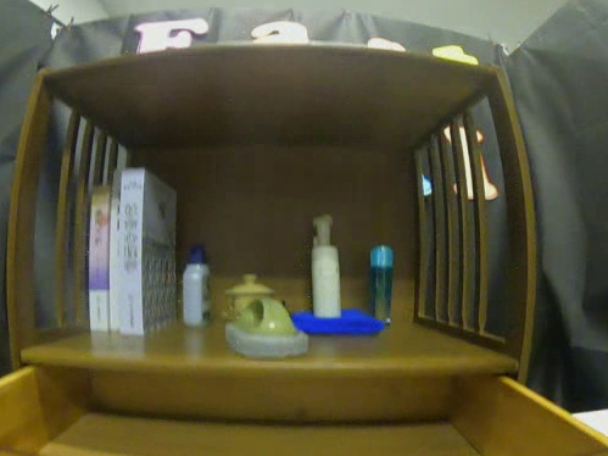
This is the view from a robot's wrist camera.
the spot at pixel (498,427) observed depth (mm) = 313
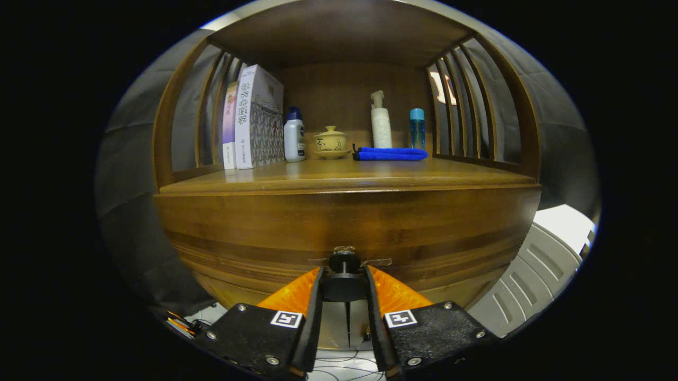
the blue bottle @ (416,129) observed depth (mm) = 349
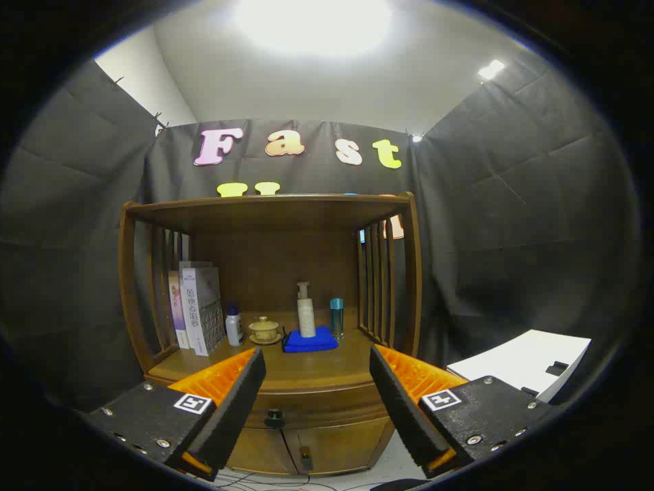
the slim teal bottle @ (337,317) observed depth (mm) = 584
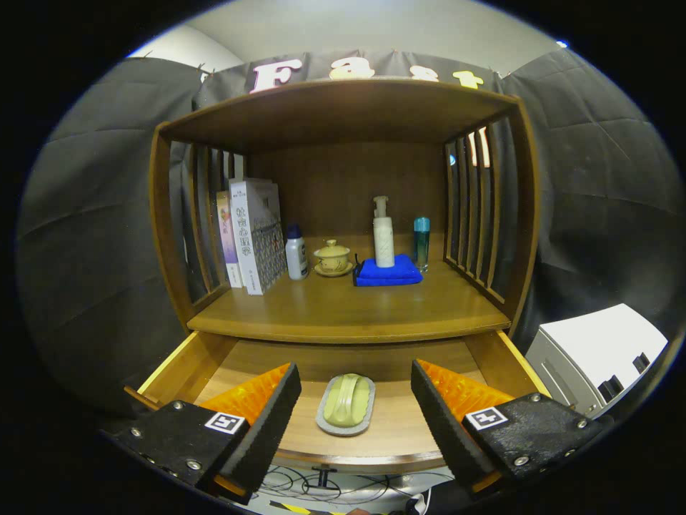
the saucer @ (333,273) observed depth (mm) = 510
